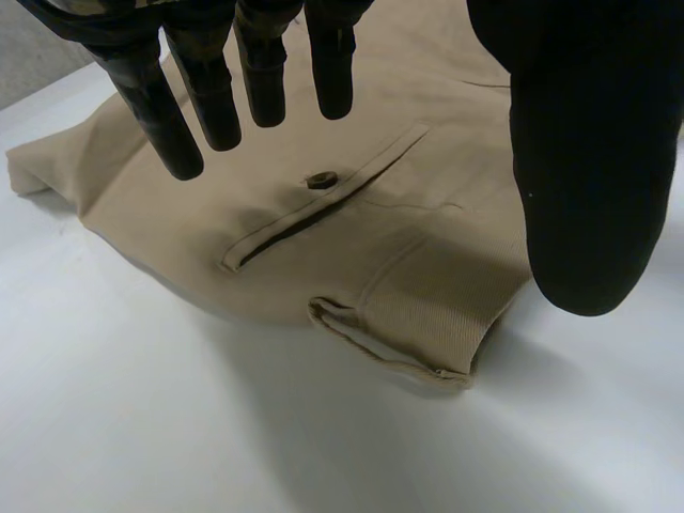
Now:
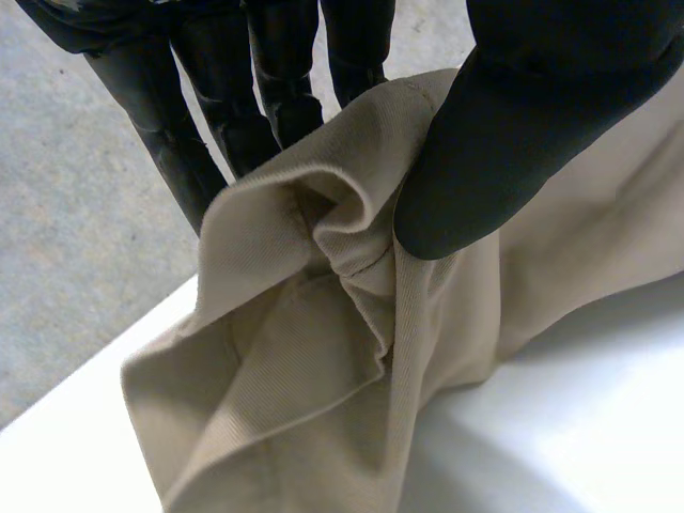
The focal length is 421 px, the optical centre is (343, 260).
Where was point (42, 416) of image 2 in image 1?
out of view
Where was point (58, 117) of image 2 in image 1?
out of view
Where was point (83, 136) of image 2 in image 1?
out of view
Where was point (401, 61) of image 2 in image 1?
out of view
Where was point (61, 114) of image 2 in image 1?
out of view
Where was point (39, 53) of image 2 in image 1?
out of view
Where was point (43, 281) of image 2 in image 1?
out of view
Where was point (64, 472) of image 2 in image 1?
out of view
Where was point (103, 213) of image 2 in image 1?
out of view
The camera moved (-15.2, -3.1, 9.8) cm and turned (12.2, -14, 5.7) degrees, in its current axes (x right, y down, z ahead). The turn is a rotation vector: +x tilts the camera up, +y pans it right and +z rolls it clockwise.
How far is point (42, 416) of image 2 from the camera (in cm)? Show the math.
Match in image 1: out of view, so can't triangulate
Depth ≈ 54.5 cm
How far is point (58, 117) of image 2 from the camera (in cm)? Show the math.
Match in image 1: out of view, so can't triangulate
Depth ≈ 54.0 cm
